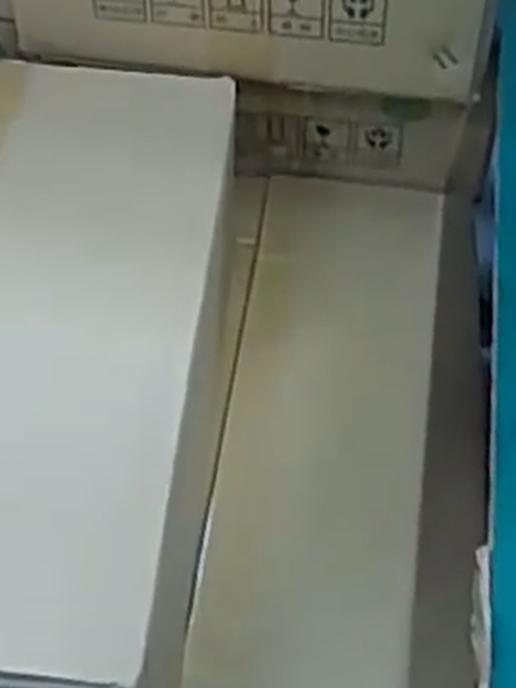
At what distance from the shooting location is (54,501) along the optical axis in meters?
0.50

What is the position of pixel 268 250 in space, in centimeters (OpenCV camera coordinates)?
(0.8, -7.0, 78.1)

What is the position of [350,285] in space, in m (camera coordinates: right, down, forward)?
(0.068, -0.044, 0.781)

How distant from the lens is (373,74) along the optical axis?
0.68 m

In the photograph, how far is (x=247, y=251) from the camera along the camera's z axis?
0.78 meters

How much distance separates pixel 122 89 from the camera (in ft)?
2.28

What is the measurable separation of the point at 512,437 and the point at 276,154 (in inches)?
15.46

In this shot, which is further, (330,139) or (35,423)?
(330,139)

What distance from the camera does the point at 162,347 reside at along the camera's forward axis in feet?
1.83

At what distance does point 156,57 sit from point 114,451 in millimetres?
306

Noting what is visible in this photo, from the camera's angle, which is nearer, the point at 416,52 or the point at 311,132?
the point at 416,52

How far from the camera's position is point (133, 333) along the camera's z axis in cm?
56.7

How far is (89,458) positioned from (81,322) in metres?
0.10

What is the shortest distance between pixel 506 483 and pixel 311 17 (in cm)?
33.1

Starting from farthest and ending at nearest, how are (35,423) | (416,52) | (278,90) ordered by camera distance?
(278,90) > (416,52) > (35,423)

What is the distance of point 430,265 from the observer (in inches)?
31.01

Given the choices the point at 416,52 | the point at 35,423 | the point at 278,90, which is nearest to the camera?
the point at 35,423

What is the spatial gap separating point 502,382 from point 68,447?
208 millimetres

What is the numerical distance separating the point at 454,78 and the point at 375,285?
0.17m

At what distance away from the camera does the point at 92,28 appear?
686 mm

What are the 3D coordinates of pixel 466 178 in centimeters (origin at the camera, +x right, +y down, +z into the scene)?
(15.9, -12.7, 80.2)

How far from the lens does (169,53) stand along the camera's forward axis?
27.45 inches
